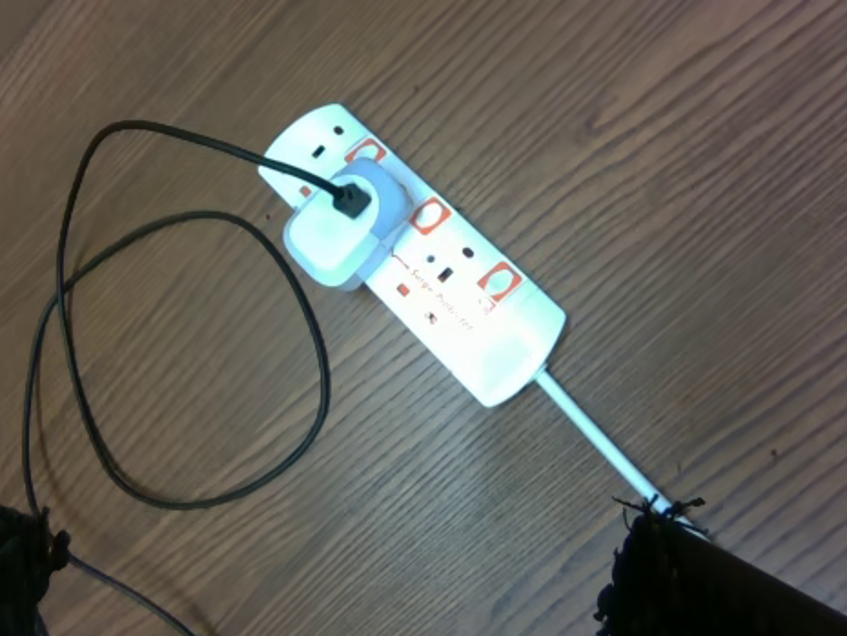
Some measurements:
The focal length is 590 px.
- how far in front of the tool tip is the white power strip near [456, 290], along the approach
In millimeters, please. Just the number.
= 227
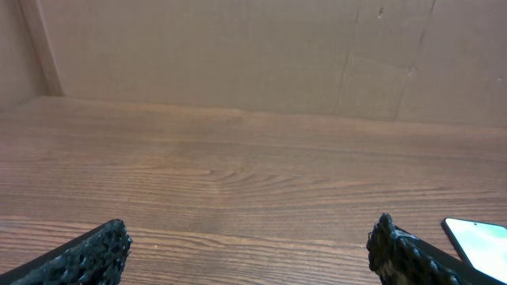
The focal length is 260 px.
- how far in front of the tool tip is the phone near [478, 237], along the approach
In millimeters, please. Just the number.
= 154
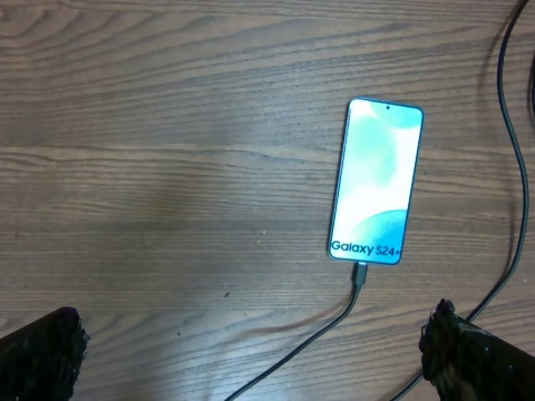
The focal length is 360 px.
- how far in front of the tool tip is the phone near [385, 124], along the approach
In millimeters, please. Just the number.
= 277
